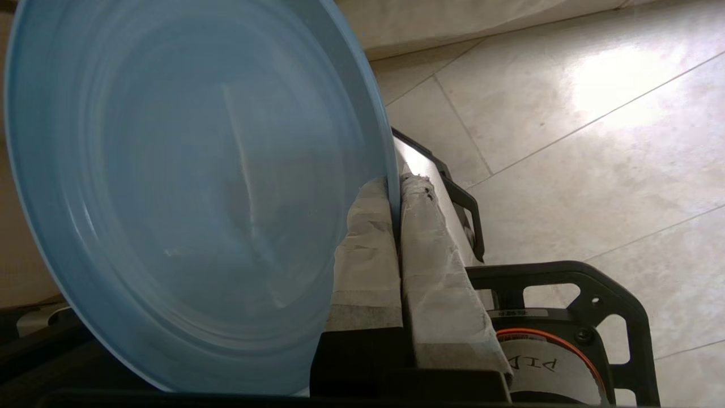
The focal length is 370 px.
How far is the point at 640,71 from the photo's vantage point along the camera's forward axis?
86.9 centimetres

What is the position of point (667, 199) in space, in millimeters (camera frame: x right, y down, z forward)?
(755, -15, 902)

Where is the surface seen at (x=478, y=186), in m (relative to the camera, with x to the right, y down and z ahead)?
(0.323, -0.054, 1.035)

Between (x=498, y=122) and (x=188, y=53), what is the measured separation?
0.949 m

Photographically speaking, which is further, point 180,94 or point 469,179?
point 469,179

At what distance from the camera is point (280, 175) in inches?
6.97

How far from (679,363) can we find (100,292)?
131.3 cm

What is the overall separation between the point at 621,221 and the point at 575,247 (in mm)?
126

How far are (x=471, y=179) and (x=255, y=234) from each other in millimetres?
927

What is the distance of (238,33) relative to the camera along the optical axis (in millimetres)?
154

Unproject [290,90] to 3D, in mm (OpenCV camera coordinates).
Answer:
(-32, -50, 159)

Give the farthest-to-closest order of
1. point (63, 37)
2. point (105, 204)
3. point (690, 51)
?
point (690, 51), point (105, 204), point (63, 37)

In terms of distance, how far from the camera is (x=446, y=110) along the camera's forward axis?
1024mm

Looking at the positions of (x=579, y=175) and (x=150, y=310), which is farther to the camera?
(x=579, y=175)

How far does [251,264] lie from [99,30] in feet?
0.410

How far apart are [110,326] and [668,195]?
1.141 metres

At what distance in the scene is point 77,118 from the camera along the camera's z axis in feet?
0.570

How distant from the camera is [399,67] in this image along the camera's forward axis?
103.9cm

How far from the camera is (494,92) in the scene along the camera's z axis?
3.205 ft

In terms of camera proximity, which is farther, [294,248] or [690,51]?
[690,51]

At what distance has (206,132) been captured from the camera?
0.593 feet

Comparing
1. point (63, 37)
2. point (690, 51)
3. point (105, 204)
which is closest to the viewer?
point (63, 37)

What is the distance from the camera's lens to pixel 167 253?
0.198 metres
